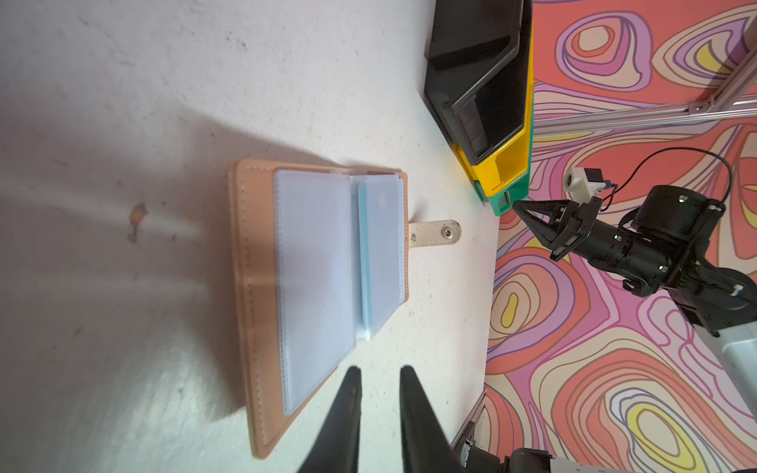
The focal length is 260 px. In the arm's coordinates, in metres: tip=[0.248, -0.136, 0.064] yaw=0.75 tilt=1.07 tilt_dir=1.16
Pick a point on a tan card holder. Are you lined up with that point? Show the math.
Tan card holder: at (254, 287)
Spot straight below the gripper: (301, 354)
Error right in the image ≈ -0.022 m
Error up in the image ≈ 0.033 m
Image right, in the arm's axes = (cos(yaw), sin(yaw)) = (cos(0.75), sin(0.75)) = (0.732, 0.682)
Image up, in the arm's axes = (-sin(yaw), cos(yaw)) = (-0.682, 0.732)
Move = error right × image right + error up × image up = -0.022 × (0.732, 0.682) + 0.033 × (-0.682, 0.732) = (-0.039, 0.009) m
Goal = tip + move = (0.248, -0.136) + (-0.039, 0.009) = (0.209, -0.127) m
Distance to move = √((-0.039)² + 0.009²) = 0.040 m
Lined up (within 0.02 m)? 0.040 ≥ 0.02, so no
